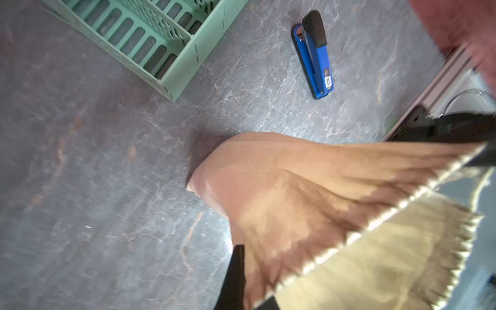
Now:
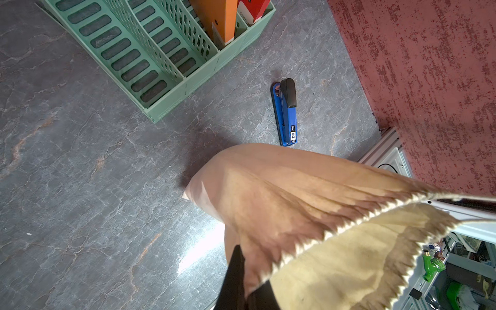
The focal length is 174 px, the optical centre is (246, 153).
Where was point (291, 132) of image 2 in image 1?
[326, 78]
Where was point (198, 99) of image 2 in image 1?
[213, 66]
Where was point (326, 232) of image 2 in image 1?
on the gripper
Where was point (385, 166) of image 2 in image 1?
[456, 98]
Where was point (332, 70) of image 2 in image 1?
out of view
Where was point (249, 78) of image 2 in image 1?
[264, 28]
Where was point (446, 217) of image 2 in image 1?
moved
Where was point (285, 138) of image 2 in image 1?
[318, 88]
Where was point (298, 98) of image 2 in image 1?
[327, 36]
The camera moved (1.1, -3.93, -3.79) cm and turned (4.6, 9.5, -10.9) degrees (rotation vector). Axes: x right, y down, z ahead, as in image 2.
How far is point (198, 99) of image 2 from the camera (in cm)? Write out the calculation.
In image 1: (213, 66)
Lens distortion: small
Without the rotation = (213, 66) rotated by (-4.6, -9.5, 10.9) degrees = (200, 73)
Disparity in y = 73 − 99 = -26 px
Pixels from centre = 73 − 153 = -80 px
Depth = (focal length × move down − pixels from centre × move ahead) / disparity = (174 × (-3.93) − (-80) × (-3.79)) / (-26) = (-683.82 − 303.2) / (-26) = -987.02 / (-26) = 38.0 cm
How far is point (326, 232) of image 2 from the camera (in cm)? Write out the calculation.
In image 1: it moves with the camera, so can't triangulate
Depth by eye ≈ 7.7 cm
